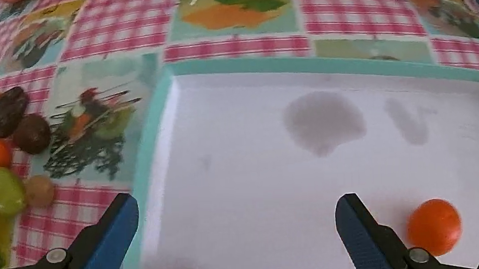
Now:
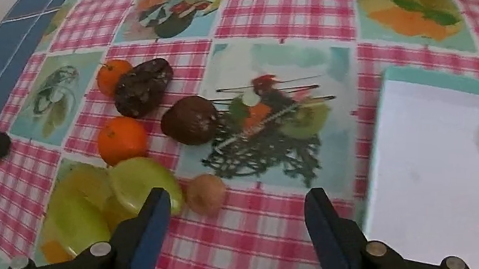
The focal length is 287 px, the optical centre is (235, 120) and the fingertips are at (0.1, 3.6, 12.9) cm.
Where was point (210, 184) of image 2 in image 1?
[38, 184]
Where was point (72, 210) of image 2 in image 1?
out of view
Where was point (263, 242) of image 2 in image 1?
[81, 228]
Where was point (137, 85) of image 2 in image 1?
out of view
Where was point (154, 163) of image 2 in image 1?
[7, 173]
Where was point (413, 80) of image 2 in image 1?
[206, 71]
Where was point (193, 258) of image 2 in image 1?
[39, 245]
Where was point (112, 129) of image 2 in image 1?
out of view
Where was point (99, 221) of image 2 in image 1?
out of view
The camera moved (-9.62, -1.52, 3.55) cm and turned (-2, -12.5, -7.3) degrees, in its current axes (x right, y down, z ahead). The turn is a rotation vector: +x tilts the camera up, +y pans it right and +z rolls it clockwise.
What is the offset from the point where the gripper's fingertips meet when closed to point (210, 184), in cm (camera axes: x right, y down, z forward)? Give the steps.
In image 1: (38, 184)
Lens distortion: too large to triangulate
Estimated depth ~ 17.0 cm
Right of the camera = (x - centre x) * depth / focal length = (210 - 235) * 17.0 / 287 = -1.5 cm
Down from the camera = (y - centre y) * depth / focal length = (184 - 120) * 17.0 / 287 = 3.8 cm
From the fingertips = (right, down, depth) - fingertips = (-1.5, 3.8, 17.0) - (0.1, 3.6, 12.9) = (-1.6, 0.2, 4.1) cm
Between the fingers? no
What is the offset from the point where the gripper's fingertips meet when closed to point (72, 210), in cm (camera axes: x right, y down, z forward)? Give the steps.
In image 1: out of view, so can't triangulate
Estimated depth ~ 16.9 cm
Right of the camera ~ -11.3 cm
Down from the camera ~ 6.2 cm
From the fingertips = (right, down, depth) - fingertips = (-11.3, 6.2, 16.9) - (0.1, 3.6, 12.9) = (-11.4, 2.6, 4.0) cm
Between the fingers? no
